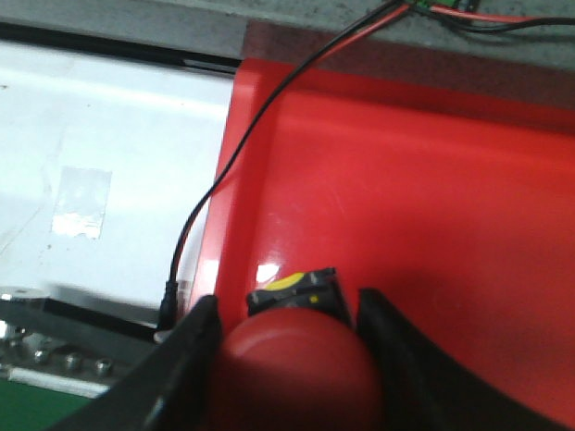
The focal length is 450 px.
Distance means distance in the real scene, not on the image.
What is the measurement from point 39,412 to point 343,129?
202 millimetres

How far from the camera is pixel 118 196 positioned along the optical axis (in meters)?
0.268

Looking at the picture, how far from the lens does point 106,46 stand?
0.277 m

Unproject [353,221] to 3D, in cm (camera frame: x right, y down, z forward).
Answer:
(3.8, 0.3, 26.0)

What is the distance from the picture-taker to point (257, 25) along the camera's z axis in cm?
18.8

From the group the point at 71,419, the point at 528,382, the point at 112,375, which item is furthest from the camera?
the point at 528,382

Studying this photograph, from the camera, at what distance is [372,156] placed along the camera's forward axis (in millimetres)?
265

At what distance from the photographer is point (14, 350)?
0.660 feet

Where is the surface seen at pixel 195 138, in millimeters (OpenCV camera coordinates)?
(-55, -46, 272)

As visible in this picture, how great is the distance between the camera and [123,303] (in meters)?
0.259

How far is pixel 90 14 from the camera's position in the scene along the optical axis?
20.7cm

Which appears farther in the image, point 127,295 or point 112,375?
point 127,295

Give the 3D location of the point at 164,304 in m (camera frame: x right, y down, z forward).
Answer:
(-0.066, 0.048, 0.246)

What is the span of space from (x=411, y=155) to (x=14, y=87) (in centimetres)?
24.3

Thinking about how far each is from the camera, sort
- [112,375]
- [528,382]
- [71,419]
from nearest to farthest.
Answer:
[71,419], [112,375], [528,382]

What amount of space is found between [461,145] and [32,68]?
0.860ft

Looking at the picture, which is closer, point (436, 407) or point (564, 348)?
point (436, 407)

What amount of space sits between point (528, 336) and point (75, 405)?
22.5 centimetres

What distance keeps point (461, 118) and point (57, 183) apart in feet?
0.785

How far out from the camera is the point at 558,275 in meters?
0.255

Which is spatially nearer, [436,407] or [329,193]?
[436,407]

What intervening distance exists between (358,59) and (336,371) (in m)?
0.152

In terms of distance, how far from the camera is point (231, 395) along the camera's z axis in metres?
0.088
